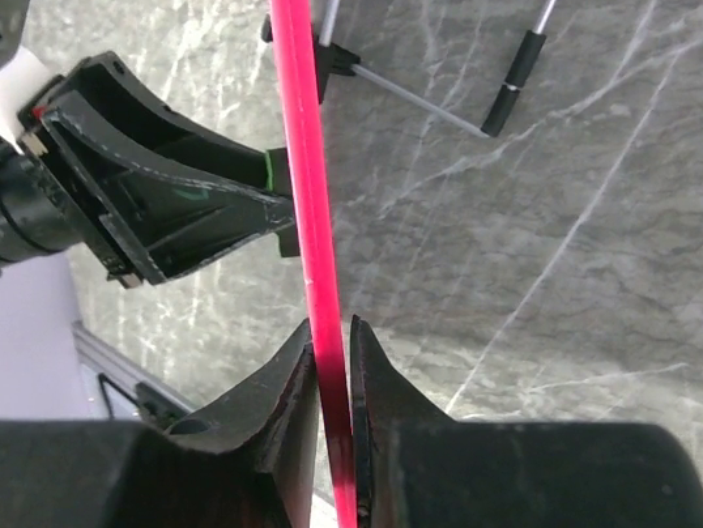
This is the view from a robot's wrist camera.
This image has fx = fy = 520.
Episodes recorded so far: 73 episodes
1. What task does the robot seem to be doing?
handling a pink strip with two grippers
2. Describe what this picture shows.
A long bright pink strip runs between the dark jaws of the near gripper and past a second black gripper on the left, above a grey marbled surface with thin metal rods with black fittings on it.
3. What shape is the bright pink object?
It is long, thin and nearly straight.
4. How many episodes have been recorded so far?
73 episodes have been recorded so far.
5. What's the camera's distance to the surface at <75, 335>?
About 831 mm
